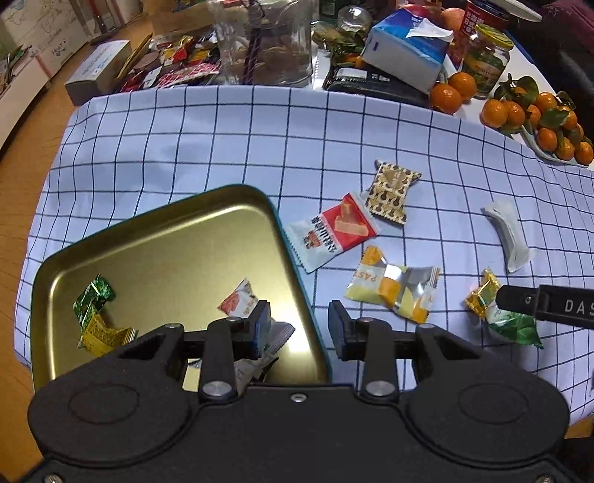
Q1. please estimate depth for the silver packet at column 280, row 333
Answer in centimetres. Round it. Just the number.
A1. 21

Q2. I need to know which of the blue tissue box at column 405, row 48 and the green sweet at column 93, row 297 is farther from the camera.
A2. blue tissue box

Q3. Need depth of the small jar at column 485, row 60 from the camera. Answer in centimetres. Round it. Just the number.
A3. 27

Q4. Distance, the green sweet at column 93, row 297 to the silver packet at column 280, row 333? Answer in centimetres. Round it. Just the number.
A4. 19

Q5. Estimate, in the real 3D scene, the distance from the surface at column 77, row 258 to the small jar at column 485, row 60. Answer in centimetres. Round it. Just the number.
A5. 60

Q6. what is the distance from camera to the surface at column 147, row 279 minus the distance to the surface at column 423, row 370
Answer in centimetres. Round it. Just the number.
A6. 17

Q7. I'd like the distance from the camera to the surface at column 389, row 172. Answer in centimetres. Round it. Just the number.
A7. 26

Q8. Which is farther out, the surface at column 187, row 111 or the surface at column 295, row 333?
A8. surface at column 187, row 111

